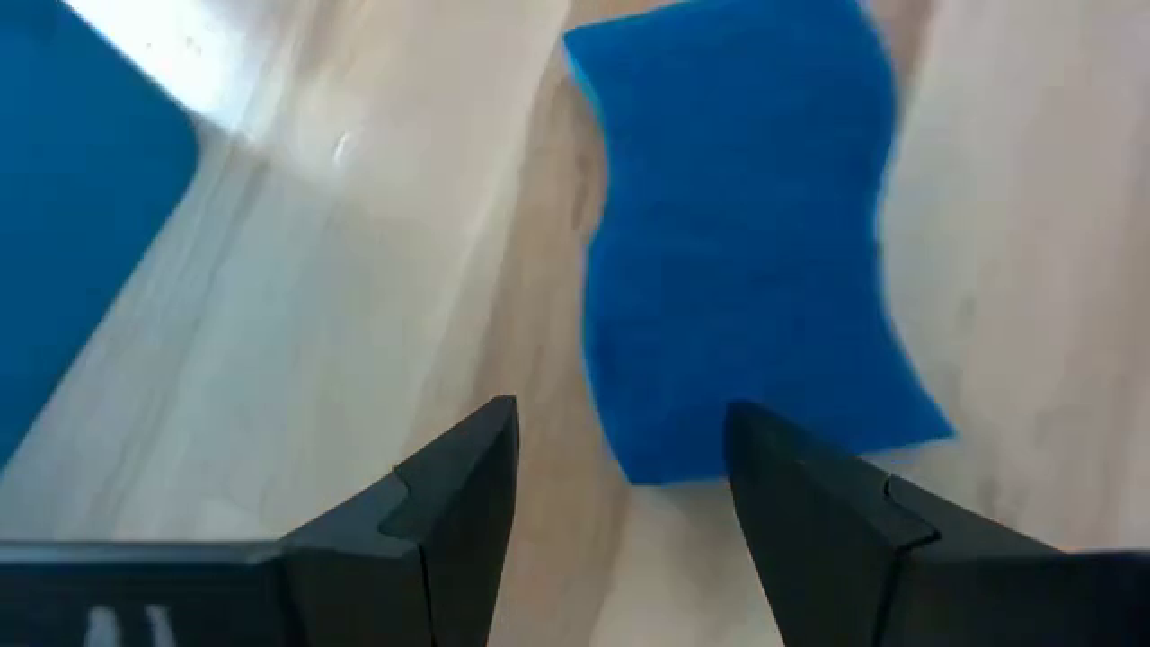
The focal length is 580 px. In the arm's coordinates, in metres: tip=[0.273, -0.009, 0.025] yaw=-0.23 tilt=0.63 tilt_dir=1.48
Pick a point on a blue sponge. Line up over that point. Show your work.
Blue sponge: pixel (741, 87)
Where the gripper would land: (634, 439)
Error right in the picture ≈ 0.027 m
Error up in the picture ≈ 0.078 m
Picture right, in the arm's axes = (cos(yaw), sin(yaw)) = (cos(-0.23), sin(-0.23)) = (0.974, -0.228)
Picture up, in the arm's axes = (-sin(yaw), cos(yaw)) = (0.228, 0.974)
Move = error right × picture right + error up × picture up = 0.027 × (0.974, -0.228) + 0.078 × (0.228, 0.974) = (0.044, 0.070) m
Goal = tip + move = (0.273, -0.009) + (0.044, 0.070) = (0.317, 0.061) m
Distance to move = √(0.044² + 0.070²) = 0.083 m
Lined up to begin with (within 0.02 m)? 0.083 ≥ 0.02, so no
